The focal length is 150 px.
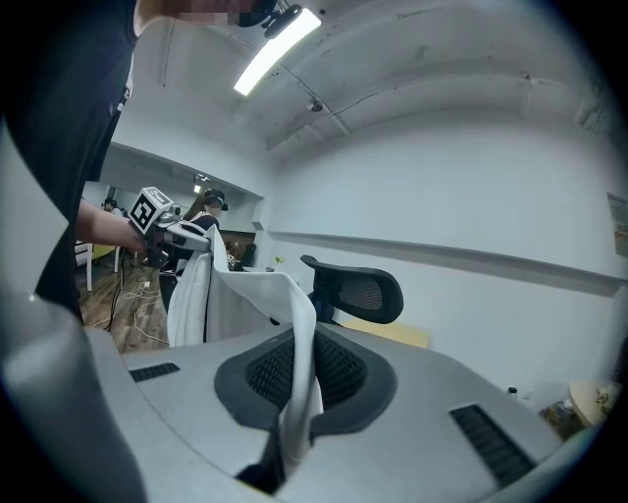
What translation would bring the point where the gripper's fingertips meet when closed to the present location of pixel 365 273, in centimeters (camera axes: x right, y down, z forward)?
(12.5, 0.1, 22.3)

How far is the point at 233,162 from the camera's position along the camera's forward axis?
2.319m

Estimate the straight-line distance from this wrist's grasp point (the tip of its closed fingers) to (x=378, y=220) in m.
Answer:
1.501

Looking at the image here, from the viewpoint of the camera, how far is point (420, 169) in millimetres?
1166

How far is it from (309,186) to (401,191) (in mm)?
1390

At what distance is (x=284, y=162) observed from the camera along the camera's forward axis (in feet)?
9.640

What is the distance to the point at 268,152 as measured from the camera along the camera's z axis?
2.737 m

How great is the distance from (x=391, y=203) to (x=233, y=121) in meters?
3.074

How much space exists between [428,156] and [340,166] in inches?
43.46

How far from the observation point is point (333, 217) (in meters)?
1.815

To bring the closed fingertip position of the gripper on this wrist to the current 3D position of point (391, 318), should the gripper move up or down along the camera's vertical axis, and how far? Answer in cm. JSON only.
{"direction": "down", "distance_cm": 12.0}

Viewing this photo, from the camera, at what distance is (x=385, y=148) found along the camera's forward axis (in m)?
1.446

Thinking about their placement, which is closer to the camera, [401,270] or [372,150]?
[401,270]

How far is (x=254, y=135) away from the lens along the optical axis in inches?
96.14

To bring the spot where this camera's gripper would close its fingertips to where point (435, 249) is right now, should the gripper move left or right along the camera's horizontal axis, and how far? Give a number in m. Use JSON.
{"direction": "right", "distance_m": 1.078}

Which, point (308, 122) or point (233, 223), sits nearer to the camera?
point (308, 122)

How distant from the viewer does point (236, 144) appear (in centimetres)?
227.8

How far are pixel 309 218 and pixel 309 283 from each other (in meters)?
0.925

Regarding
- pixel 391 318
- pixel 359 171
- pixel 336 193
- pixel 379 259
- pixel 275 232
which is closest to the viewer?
pixel 391 318

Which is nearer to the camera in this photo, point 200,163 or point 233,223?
point 200,163

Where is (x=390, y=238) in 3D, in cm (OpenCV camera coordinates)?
(71.3, -11.0, 130.7)

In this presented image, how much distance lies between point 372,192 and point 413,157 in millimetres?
574

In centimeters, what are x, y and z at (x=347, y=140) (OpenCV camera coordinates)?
(48.8, -157.4, 184.5)

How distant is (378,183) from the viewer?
146.4 centimetres

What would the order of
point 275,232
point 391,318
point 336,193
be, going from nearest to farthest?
point 391,318 → point 336,193 → point 275,232

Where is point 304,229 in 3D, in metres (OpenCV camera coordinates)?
(-0.135, -0.296, 2.125)

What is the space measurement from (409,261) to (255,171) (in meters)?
3.004
